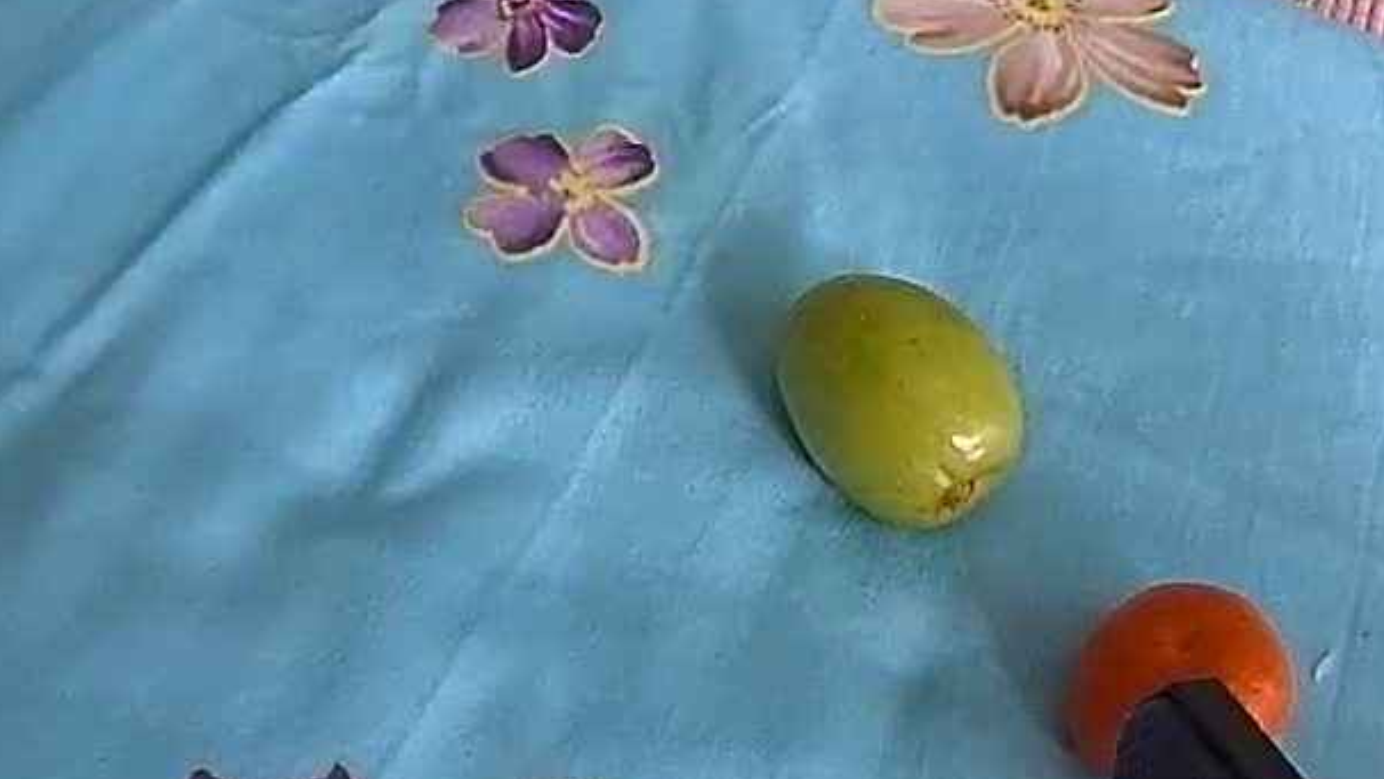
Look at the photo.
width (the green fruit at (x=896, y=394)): 5 centimeters
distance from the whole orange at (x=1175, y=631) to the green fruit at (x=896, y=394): 7 centimeters
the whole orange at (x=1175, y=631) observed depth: 21 centimeters
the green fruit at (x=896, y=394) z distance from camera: 24 centimeters
